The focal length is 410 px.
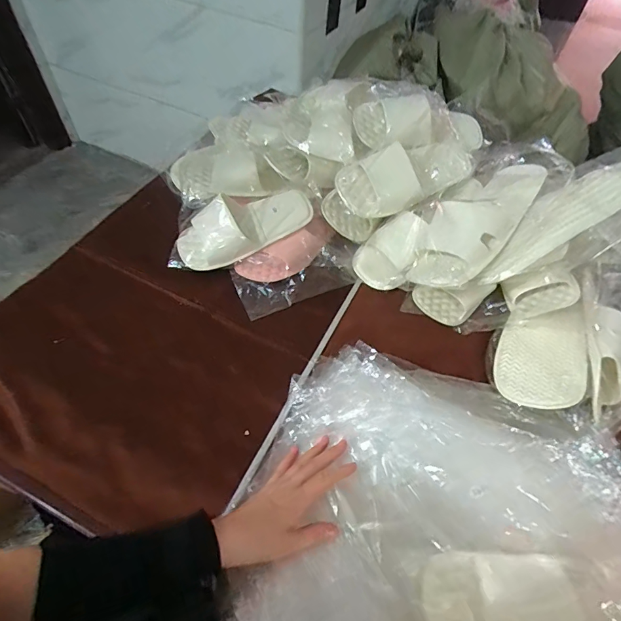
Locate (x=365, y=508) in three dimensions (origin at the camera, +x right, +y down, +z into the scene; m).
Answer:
(0.062, 0.224, 0.460)

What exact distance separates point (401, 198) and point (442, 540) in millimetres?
496

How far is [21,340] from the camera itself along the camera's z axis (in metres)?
0.59

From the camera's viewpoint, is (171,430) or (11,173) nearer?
(171,430)

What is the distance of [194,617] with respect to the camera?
386 millimetres

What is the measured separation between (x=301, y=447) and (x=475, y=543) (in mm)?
218

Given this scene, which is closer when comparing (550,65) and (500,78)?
(500,78)

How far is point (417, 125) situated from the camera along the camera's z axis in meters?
0.68

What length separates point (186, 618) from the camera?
1.259 feet

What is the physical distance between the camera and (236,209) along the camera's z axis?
0.67m

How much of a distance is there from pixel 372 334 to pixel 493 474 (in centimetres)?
25.4

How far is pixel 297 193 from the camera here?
692 millimetres

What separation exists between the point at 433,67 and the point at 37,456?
1.80 meters

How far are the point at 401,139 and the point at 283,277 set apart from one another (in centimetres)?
31.1

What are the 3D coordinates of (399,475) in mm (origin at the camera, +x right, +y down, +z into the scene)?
(105, 195, 478)

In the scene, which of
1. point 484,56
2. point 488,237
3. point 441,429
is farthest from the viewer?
point 484,56

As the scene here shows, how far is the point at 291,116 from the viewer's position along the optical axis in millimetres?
787

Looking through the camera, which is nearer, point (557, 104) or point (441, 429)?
point (441, 429)

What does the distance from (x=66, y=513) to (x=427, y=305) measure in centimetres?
56.5

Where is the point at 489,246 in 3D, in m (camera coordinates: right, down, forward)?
(0.258, -0.092, 0.586)

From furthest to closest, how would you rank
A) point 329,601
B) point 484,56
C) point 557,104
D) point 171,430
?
point 557,104 → point 484,56 → point 171,430 → point 329,601

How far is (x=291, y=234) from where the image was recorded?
68.2cm

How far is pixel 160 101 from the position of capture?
1.88 meters
